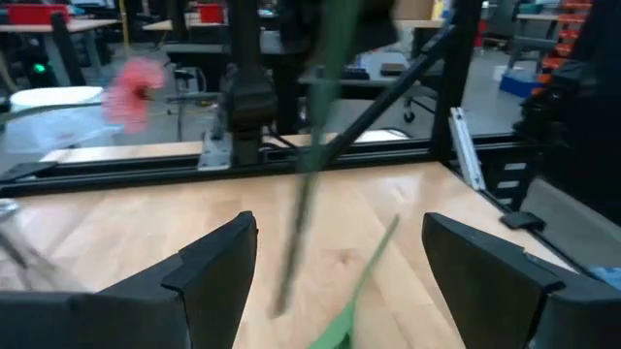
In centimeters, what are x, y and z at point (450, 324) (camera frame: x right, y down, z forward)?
(13.1, 13.9, 29.6)

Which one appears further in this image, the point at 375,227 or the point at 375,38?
the point at 375,227

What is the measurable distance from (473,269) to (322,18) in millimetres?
228

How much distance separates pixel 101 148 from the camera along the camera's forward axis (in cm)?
61.9

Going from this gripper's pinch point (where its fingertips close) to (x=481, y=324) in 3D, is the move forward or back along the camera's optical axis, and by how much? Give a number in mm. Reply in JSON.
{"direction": "back", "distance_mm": 33}

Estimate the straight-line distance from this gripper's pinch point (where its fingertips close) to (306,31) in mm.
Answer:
197

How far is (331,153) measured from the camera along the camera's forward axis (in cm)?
54.8

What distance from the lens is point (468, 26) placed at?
1.608 feet

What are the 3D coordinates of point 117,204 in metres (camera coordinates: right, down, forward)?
(-0.288, 0.039, 0.461)

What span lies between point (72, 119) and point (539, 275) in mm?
2320

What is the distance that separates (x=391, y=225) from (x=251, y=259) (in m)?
0.36

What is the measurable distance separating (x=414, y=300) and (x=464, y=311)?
0.26 meters

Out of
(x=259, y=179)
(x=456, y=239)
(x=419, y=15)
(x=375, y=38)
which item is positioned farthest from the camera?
(x=419, y=15)

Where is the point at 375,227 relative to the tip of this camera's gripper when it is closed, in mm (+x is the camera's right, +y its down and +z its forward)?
(74, 48, 317)

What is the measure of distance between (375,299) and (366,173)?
27.7 cm

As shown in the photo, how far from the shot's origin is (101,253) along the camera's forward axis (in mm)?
371

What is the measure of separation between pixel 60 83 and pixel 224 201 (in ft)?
13.76

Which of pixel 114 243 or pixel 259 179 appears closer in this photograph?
pixel 114 243

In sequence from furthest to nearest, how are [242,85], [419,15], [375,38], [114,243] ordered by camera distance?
1. [419,15]
2. [242,85]
3. [114,243]
4. [375,38]

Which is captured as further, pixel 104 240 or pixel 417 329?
pixel 104 240

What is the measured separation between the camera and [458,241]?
0.08m

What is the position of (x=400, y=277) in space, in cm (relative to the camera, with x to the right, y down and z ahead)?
(9.7, 11.1, 34.8)

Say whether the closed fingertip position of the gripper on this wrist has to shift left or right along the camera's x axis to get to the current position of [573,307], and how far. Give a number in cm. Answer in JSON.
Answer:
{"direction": "right", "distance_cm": 3.3}

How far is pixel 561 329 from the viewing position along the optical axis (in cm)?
5.4

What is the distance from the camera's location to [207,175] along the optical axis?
1.709 ft

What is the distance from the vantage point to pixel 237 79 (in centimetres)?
46.3

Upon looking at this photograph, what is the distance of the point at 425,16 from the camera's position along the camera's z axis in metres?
2.30
